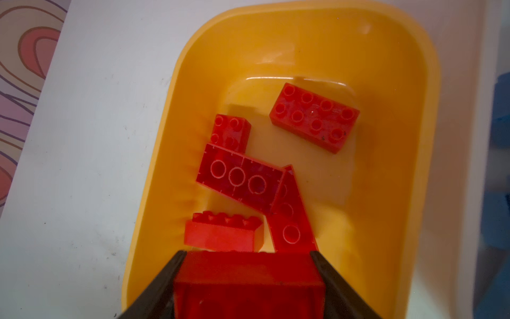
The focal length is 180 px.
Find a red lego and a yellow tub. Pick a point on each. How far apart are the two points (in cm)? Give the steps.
Red lego: pixel (316, 117), depth ~ 14.3 cm
Yellow tub: pixel (353, 51), depth ~ 12.5 cm
Offset in the image plane ~ 4.4 cm
Depth offset = 14.3 - 12.5 = 1.8 cm
Total distance = sqrt(offset in the image plane**2 + depth offset**2) = sqrt(4.4**2 + 1.8**2) = 4.8 cm
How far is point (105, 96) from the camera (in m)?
0.265
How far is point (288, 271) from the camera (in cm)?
7.3
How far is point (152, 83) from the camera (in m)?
0.238
